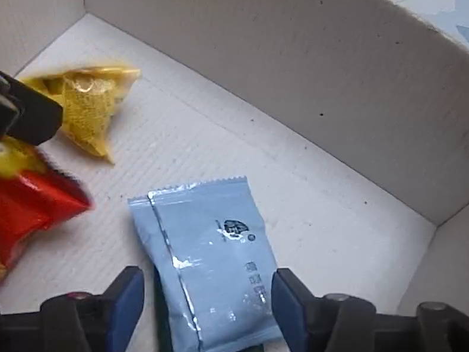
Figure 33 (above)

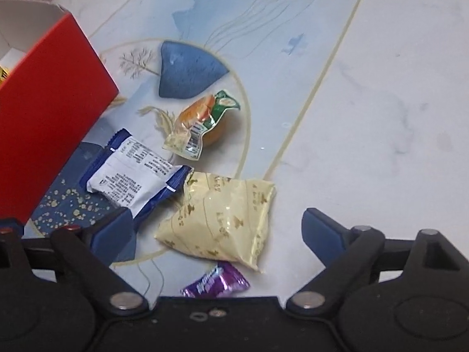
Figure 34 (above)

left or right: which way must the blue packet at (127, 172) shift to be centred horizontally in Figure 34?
Right.
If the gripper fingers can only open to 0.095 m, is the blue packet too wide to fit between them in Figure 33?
Nope.
